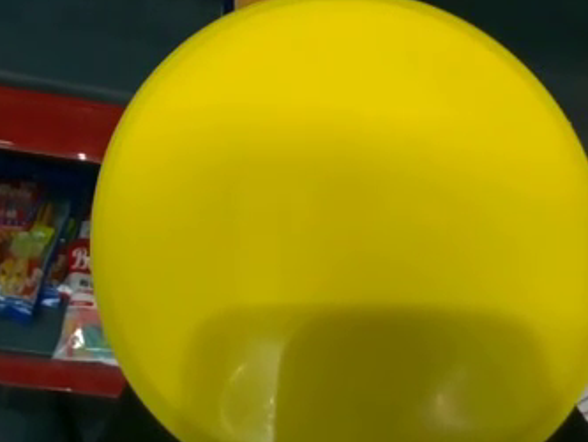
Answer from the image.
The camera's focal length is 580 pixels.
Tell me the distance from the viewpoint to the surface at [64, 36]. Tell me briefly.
Estimated at 40.8 centimetres.
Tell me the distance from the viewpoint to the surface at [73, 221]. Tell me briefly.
Estimated at 77.6 centimetres.
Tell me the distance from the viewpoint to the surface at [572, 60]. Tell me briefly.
Estimated at 52.8 centimetres.
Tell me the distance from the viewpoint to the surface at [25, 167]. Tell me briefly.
Estimated at 80.6 centimetres.
